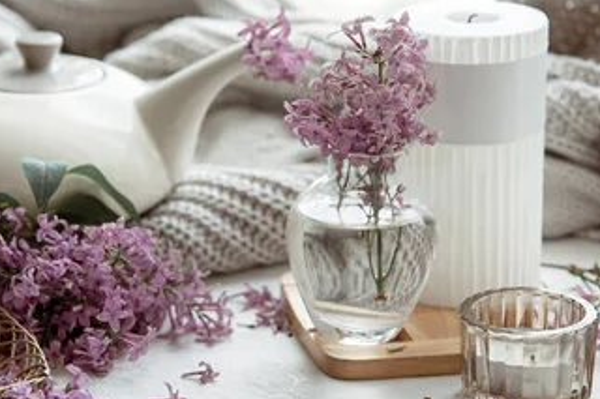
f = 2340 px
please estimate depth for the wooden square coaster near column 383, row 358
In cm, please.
107.3
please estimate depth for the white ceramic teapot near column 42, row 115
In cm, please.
115.0
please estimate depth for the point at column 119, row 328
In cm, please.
108.2
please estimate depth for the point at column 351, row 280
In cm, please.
106.3
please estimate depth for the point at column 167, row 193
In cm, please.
118.9
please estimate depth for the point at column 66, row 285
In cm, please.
108.2
